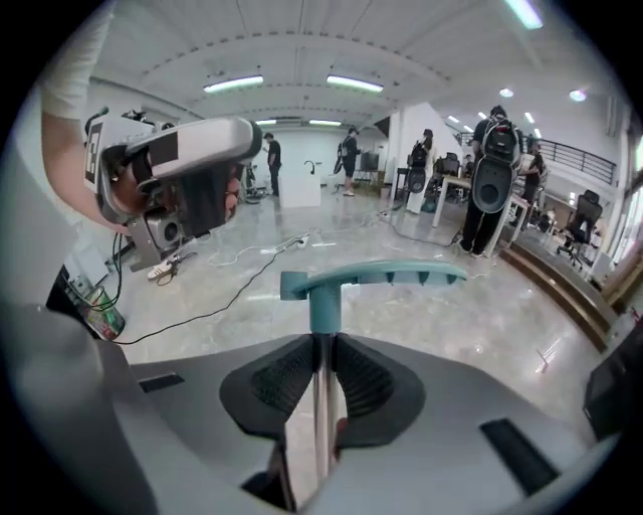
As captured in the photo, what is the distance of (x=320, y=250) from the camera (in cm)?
130.8

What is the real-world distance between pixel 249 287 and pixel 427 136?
10.716 feet

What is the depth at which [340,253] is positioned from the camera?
1264mm

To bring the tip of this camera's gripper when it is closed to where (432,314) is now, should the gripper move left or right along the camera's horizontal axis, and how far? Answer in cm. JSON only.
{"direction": "right", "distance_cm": 60.0}

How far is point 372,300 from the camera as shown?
0.817 metres

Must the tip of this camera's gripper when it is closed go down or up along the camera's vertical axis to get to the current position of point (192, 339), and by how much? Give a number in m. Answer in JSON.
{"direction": "down", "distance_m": 0.328}

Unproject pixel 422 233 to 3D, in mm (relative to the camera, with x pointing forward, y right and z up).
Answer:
(1776, 1273, 329)

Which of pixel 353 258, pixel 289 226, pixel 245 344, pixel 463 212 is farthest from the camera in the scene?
pixel 463 212

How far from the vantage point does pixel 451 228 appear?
208.0cm

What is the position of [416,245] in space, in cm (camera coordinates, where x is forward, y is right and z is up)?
(145.7, 96.2, 13.8)

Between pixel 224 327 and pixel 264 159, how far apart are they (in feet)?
23.703

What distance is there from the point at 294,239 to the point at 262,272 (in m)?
0.576

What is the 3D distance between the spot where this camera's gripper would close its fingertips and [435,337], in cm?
79.0

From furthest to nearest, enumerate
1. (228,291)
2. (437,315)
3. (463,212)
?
(463,212)
(228,291)
(437,315)

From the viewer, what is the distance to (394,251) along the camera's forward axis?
1.322 metres

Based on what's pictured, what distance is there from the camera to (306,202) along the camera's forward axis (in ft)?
9.303

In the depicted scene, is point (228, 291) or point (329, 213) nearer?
point (228, 291)

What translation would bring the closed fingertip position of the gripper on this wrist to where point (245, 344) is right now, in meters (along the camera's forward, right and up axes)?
(0.459, -0.335, -0.316)

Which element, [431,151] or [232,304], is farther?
[431,151]

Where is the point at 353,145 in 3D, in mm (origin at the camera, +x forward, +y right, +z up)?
(3430, 746, 2990)

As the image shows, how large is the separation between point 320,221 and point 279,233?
2.061 ft

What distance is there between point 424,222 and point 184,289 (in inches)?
121.85

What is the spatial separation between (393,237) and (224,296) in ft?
5.413

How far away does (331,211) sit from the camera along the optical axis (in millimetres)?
2511

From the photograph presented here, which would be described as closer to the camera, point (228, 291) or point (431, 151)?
point (228, 291)

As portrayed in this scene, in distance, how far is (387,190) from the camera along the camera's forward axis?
4.240 m

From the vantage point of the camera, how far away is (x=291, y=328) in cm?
65.5
